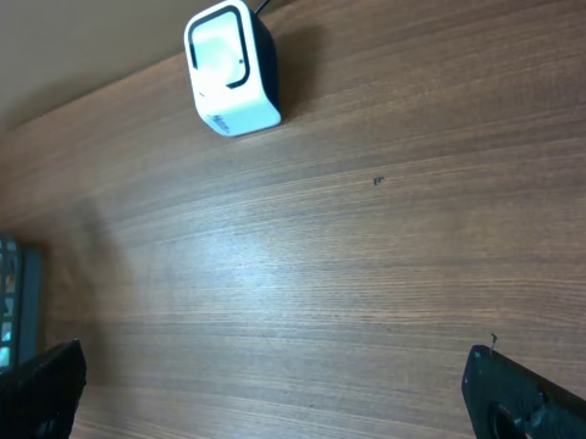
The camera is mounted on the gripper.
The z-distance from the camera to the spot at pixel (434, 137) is 37.7 centimetres.
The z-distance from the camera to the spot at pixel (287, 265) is 42.5 centimetres.
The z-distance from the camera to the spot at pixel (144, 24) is 51.8 centimetres.
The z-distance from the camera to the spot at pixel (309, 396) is 38.7 centimetres.
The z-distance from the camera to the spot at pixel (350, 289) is 38.8 centimetres.
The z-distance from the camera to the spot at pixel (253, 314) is 43.3 centimetres.
